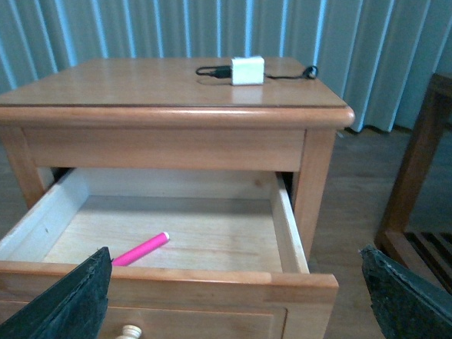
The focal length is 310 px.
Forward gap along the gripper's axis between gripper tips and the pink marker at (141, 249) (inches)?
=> 9.7 inches.
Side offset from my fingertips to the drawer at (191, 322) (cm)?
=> Left: 2.2 centimeters.
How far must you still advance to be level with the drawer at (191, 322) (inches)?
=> 4.1 inches.
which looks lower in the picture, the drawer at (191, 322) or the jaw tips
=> The drawer at (191, 322).
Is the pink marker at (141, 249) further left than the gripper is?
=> Yes.
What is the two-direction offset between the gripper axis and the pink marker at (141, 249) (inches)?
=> Left: 3.9 inches / down: 8.5 inches.
